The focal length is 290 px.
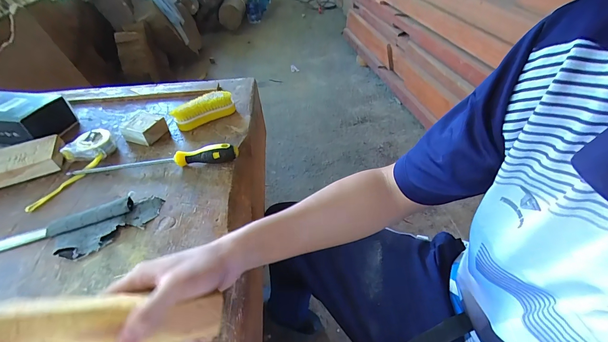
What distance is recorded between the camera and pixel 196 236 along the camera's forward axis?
0.398 m

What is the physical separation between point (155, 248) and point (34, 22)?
1.333 metres

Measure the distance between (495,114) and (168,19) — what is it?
2331 millimetres

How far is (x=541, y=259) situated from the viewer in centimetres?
24.8

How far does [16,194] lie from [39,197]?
43mm

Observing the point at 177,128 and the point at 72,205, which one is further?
the point at 177,128

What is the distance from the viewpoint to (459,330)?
0.380 m

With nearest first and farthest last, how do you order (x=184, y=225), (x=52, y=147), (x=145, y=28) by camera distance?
(x=184, y=225), (x=52, y=147), (x=145, y=28)

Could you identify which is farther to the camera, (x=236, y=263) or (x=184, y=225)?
(x=184, y=225)

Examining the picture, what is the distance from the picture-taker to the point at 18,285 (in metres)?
0.354

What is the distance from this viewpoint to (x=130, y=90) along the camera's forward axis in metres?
0.687

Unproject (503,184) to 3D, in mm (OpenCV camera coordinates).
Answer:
(187, 13, 270)

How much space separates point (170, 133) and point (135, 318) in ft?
1.377

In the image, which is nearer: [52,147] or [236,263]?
[236,263]

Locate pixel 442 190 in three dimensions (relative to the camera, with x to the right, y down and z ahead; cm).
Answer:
(15.7, 2.2, 32.6)

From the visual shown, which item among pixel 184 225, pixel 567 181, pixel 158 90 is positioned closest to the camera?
pixel 567 181

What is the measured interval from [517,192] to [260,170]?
1.645 ft

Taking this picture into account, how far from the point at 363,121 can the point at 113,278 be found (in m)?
1.492

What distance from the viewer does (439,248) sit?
476 millimetres

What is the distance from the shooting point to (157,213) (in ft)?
1.410

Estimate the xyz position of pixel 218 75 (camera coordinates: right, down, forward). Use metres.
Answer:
(-0.677, -0.753, 2.271)

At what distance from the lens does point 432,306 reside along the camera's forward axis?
1.356 feet

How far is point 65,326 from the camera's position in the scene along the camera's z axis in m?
0.226
